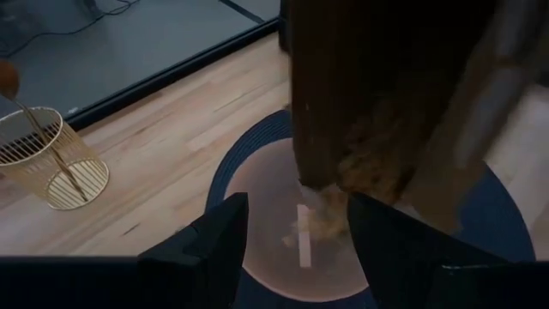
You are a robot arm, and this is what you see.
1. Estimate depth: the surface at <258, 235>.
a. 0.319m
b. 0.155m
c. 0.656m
a
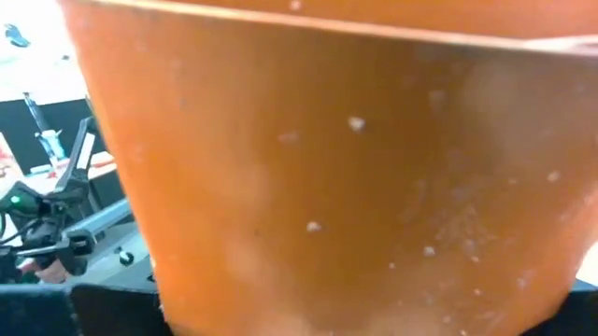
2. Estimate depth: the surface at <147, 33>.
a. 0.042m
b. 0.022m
a
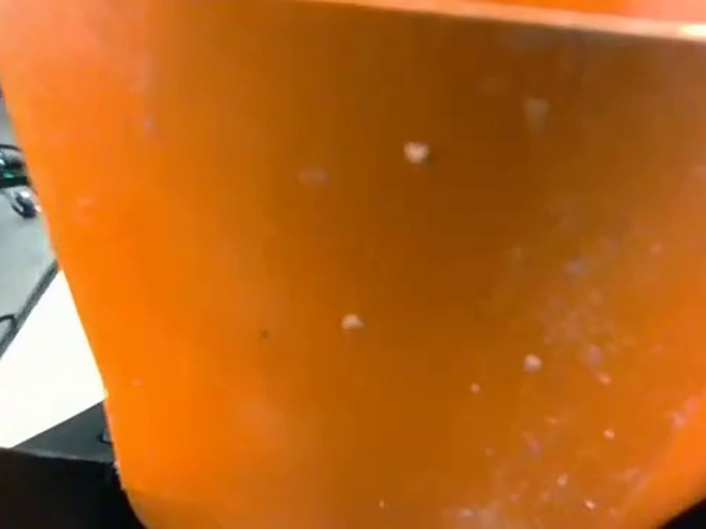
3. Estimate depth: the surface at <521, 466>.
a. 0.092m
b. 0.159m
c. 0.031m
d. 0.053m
d
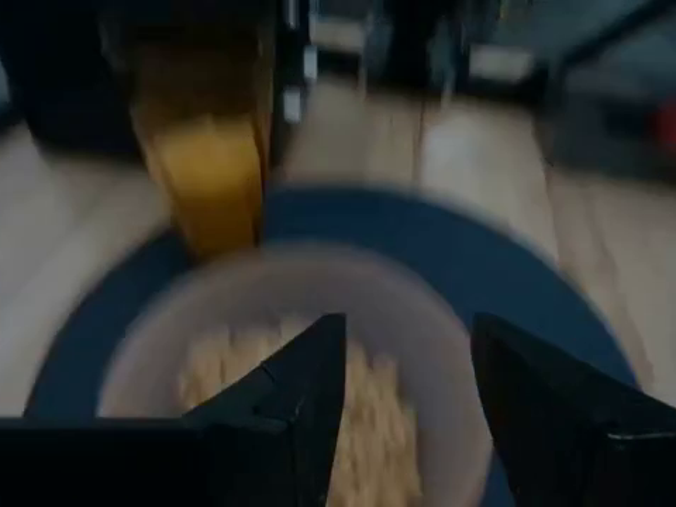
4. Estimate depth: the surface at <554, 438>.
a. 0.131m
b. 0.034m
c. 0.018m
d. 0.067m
d
